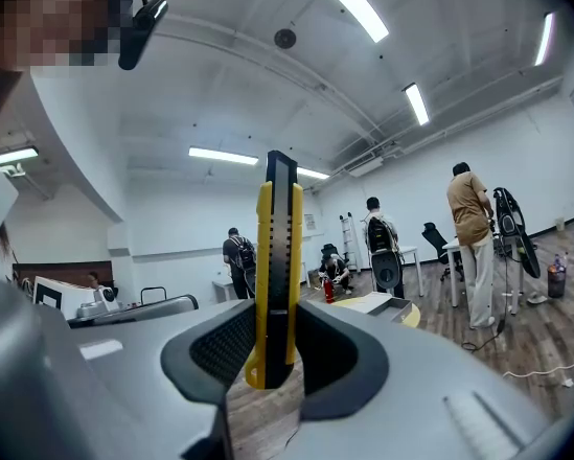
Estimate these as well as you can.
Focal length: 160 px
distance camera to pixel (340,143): 327cm.
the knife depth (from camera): 10cm.
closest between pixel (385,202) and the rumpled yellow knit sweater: Not found.
